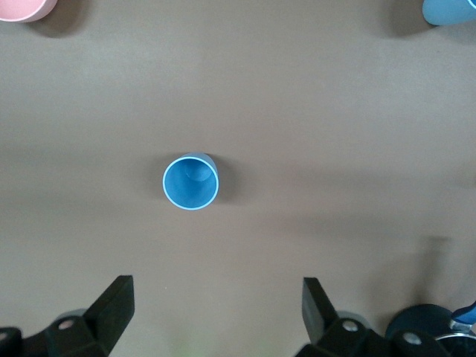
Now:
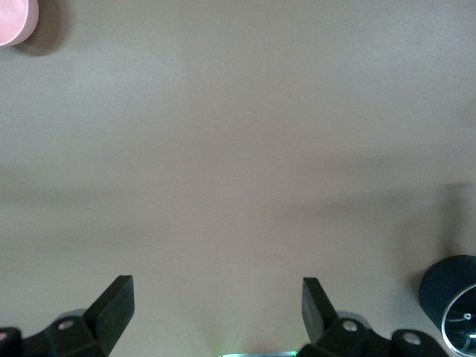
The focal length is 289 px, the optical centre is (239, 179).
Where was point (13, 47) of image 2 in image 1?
[24, 24]
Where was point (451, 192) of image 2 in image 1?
[433, 243]
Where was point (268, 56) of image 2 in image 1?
[284, 83]
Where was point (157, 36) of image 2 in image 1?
[177, 41]
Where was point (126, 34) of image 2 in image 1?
[146, 34]
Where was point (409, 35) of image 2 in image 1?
[421, 90]
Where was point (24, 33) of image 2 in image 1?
[40, 13]
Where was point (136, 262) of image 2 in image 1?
[114, 261]
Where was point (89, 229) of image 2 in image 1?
[71, 221]
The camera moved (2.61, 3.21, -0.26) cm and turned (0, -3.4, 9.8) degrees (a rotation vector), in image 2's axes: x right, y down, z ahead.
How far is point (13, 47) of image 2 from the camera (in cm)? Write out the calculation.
Same point in image 1: (24, 24)
Lens distortion: small
Without the rotation = (24, 24) rotated by (0, 3.4, -9.8) degrees = (28, 66)
Shift in y = 66 - 47 = 19 px
Pixels from centre = 66 - 179 = -113 px
Depth = (focal length * move down - pixels from centre * move ahead) / shift = (289 * 3.21 - (-113) * (-0.26)) / 19 = (927.69 - 29.38) / 19 = 898.31 / 19 = 47.3 cm
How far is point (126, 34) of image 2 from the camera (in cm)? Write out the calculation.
Same point in image 1: (146, 34)
Lens distortion: small
Without the rotation = (146, 34) rotated by (0, 3.4, -9.8) degrees = (142, 53)
Shift in y = 53 - 34 = 19 px
Pixels from centre = 53 - 179 = -126 px
Depth = (focal length * move down - pixels from centre * move ahead) / shift = (289 * 3.21 - (-126) * (-0.26)) / 19 = (927.69 - 32.76) / 19 = 894.93 / 19 = 47.1 cm
